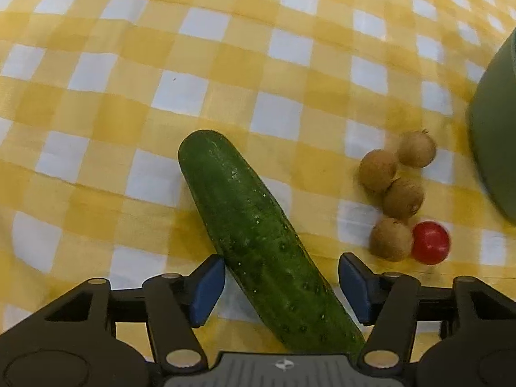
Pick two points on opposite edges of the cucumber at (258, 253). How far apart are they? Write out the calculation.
Real size ≈ 3.5 cm
Endpoints: (230, 272), (294, 231)
Size in pixels = sqrt((294 - 230)^2 + (272 - 231)^2) = 76 px
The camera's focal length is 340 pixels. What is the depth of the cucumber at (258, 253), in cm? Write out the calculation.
Distance from the camera = focal length * real size / size in pixels = 340 * 3.5 / 76 = 15.7 cm
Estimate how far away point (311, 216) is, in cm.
19.8
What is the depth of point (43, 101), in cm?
16.9
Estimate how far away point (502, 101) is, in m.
0.19
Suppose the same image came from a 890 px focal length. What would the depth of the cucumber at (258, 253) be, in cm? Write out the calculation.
Distance from the camera = focal length * real size / size in pixels = 890 * 3.5 / 76 = 41.0 cm
